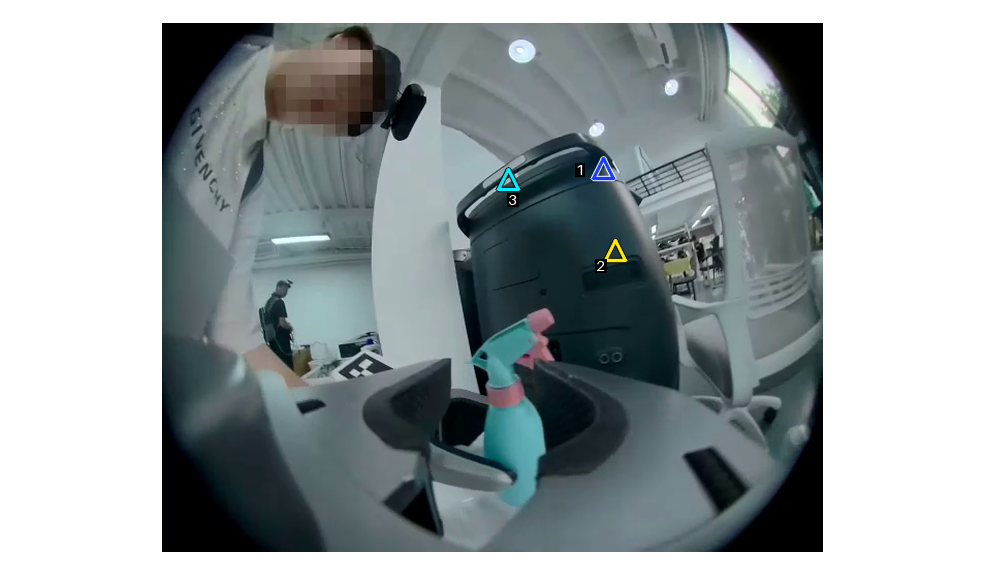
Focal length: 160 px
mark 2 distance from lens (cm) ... 25.2
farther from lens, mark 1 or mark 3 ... mark 3
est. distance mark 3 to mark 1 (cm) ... 25.2
